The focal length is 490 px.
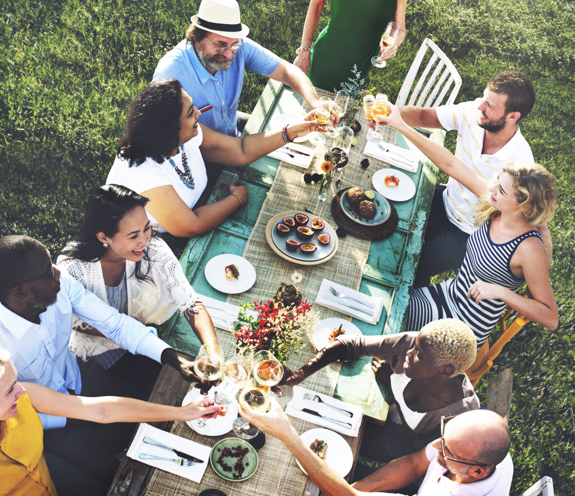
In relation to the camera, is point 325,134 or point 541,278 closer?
point 541,278

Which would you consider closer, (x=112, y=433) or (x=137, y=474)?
(x=137, y=474)

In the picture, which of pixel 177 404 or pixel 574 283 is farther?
pixel 574 283

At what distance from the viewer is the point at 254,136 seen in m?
3.75

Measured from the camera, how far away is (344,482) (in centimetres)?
233

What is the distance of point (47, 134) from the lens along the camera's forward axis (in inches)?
202

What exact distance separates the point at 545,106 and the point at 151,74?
5572 mm

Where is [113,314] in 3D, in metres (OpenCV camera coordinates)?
(-0.96, 0.36, 2.70)

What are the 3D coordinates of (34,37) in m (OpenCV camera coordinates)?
(-3.09, -2.56, 5.98)

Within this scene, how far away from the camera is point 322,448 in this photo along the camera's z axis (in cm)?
246

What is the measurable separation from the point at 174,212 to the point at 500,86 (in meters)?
2.50

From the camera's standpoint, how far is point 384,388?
2803 millimetres

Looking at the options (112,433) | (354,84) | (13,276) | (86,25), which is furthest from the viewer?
(86,25)

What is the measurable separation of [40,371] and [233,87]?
2655 millimetres

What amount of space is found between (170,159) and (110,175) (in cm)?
42

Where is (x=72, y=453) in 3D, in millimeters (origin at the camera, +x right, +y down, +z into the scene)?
(-1153, 1103, 2629)

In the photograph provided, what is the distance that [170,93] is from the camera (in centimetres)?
308

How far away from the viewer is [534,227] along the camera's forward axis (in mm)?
3160

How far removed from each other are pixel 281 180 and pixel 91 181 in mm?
2261

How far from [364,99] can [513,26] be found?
607 centimetres

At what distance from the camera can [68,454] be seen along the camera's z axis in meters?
2.63

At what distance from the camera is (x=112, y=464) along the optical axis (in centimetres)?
271

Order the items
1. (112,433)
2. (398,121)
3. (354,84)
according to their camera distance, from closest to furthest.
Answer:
1. (112,433)
2. (398,121)
3. (354,84)
